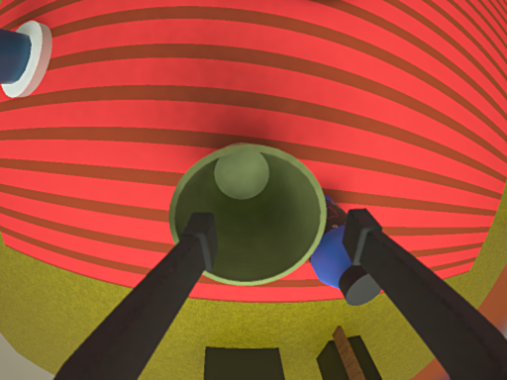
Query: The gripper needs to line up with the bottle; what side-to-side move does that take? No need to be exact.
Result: 4 centimeters right
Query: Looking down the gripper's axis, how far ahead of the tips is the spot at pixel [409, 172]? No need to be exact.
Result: About 12 centimeters
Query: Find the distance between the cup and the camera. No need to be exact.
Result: About 18 centimeters
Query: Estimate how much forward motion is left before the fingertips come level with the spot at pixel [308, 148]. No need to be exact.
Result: About 10 centimeters
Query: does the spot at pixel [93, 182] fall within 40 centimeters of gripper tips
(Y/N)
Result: Y
